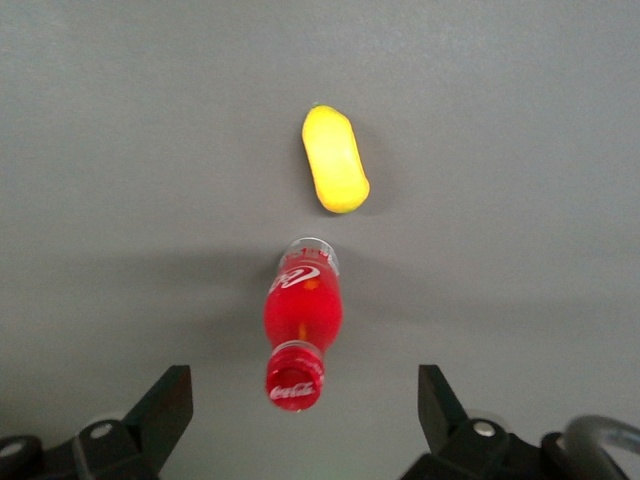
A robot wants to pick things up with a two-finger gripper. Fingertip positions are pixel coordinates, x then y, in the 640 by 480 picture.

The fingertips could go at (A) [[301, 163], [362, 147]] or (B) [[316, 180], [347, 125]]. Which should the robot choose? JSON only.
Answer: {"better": "A", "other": "too_narrow"}

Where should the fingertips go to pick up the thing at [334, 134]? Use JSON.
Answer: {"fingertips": [[298, 172], [368, 147]]}

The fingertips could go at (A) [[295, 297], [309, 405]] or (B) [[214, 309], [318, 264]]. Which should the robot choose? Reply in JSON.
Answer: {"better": "A", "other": "misses"}

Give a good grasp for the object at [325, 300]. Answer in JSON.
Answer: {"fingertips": [[246, 368], [347, 329]]}

